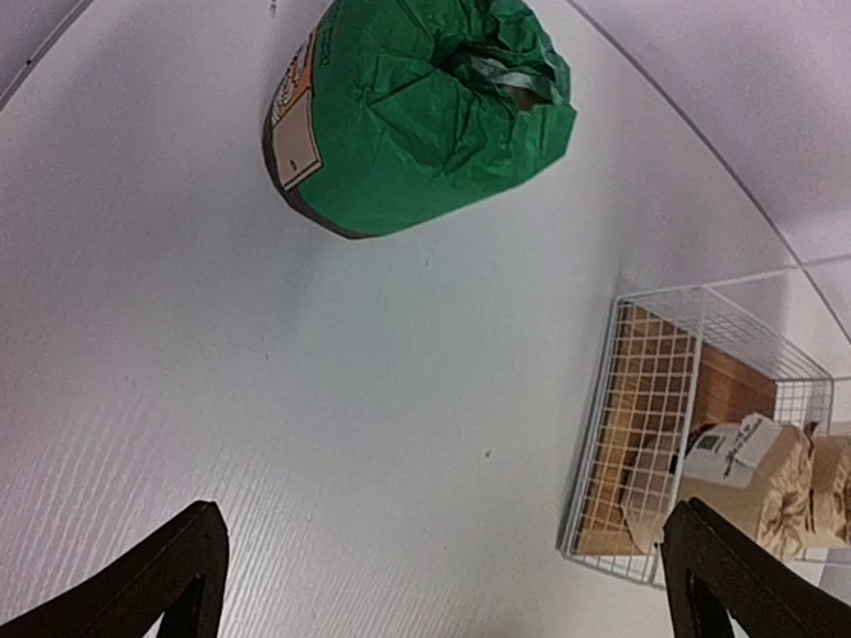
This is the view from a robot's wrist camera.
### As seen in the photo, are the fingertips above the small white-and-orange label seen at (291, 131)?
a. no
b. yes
a. no

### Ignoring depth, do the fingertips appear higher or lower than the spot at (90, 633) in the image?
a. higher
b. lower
a. higher

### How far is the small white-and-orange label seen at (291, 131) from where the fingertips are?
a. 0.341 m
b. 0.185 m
b. 0.185 m

